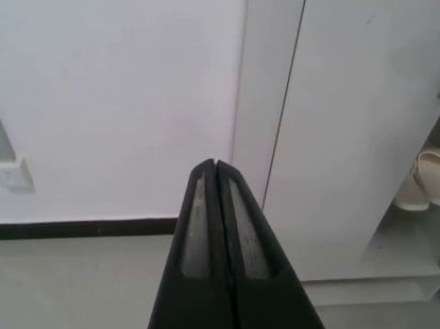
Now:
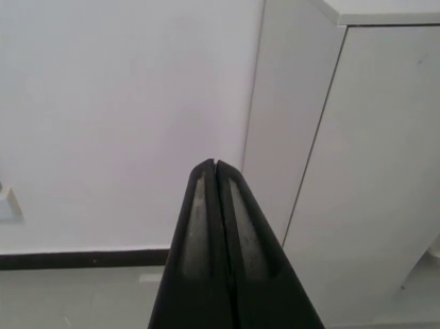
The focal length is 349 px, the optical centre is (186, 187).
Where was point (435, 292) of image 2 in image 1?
[409, 250]
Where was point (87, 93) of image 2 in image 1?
[94, 68]
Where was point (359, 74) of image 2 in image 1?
[318, 32]
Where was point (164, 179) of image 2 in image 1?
[163, 149]
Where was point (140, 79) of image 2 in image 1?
[141, 54]
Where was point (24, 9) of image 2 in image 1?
out of view
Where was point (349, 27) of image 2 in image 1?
out of view
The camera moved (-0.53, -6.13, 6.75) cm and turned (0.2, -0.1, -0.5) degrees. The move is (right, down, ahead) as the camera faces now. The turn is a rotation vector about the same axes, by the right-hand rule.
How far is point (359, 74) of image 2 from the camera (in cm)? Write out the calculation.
Same point in image 1: (318, 32)
Lens distortion: small
With the camera's turn undone = (318, 32) rotated by (-0.2, 0.1, 0.5) degrees = (320, 35)
Disparity in x = 320 − 359 = -39 px
Pixels from centre = 320 − 186 = 134 px
Depth = (focal length × move right − pixels from centre × move ahead) / disparity = (349 × (-0.53) − 134 × 6.75) / (-39) = (-184.97 − 904.5) / (-39) = -1089.47 / (-39) = 27.9 cm
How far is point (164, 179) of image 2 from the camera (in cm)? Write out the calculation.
Same point in image 1: (163, 149)
Lens distortion: small
With the camera's turn undone = (163, 149) rotated by (-0.2, 0.1, 0.5) degrees = (164, 150)
Disparity in y = 150 − 179 = -29 px
Pixels from centre = 150 − 187 = -37 px
Depth = (focal length × move down − pixels from centre × move ahead) / disparity = (349 × (-6.13) − (-37) × 6.75) / (-29) = (-2139.37 − (-249.75)) / (-29) = -1889.62 / (-29) = 65.2 cm
